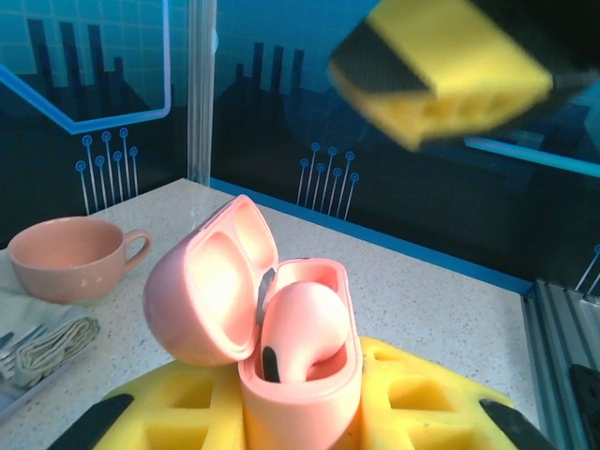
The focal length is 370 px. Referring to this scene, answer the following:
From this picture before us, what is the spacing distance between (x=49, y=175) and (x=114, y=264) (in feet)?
0.80

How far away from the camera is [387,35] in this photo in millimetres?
95

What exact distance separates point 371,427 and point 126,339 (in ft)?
1.37

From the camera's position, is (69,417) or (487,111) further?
(69,417)

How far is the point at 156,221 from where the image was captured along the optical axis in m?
0.64

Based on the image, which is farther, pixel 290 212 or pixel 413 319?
pixel 290 212

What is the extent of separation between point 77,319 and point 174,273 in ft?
1.21

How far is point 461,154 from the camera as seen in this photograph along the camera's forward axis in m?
0.62

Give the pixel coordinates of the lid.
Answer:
(202, 291)

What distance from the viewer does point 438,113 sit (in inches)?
3.94

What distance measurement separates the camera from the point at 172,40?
687mm

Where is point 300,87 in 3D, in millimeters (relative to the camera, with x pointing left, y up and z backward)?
(-1, 262, -699)

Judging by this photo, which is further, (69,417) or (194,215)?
(194,215)

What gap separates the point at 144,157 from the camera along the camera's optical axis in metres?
0.71

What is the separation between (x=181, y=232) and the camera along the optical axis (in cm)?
62.2

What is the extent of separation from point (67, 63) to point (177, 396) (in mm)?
620

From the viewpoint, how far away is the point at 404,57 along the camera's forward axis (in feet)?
0.30

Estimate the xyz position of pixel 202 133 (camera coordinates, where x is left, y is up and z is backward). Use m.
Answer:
(0.214, 0.201, -0.806)
